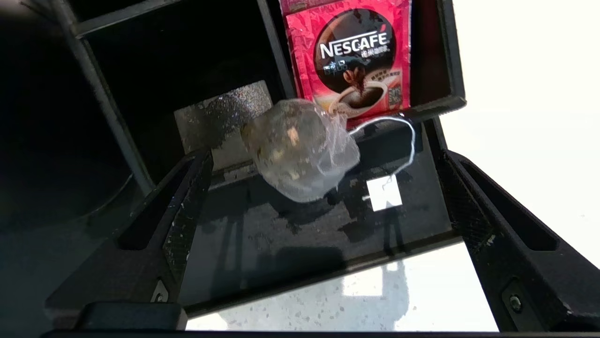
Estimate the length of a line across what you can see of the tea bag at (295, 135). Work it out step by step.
True size ≈ 4.5 cm
Edges: (274, 104), (331, 188)
Size in pixels = √((331 - 274)² + (188 - 104)²) = 102 px
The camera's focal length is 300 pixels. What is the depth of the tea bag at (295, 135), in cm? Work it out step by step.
Depth = focal length · true size / size in pixels = 300 · 4.5 / 102 = 13.2 cm
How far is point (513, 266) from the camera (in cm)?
7.4
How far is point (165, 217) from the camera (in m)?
0.084
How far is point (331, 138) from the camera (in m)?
0.121
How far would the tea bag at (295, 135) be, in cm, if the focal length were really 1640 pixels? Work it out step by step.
Depth = focal length · true size / size in pixels = 1640 · 4.5 / 102 = 72.4 cm
